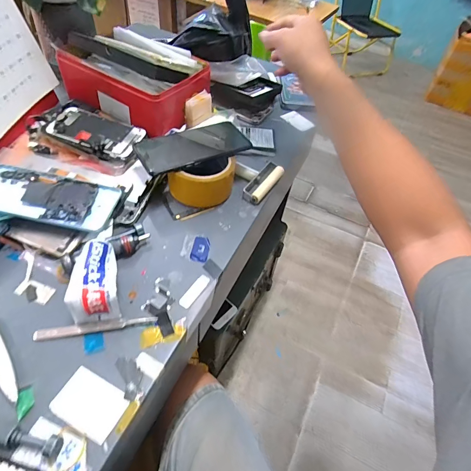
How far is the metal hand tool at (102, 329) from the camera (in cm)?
33.7
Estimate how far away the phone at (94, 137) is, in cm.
49.1
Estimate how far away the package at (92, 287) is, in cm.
34.5
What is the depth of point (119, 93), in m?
0.52
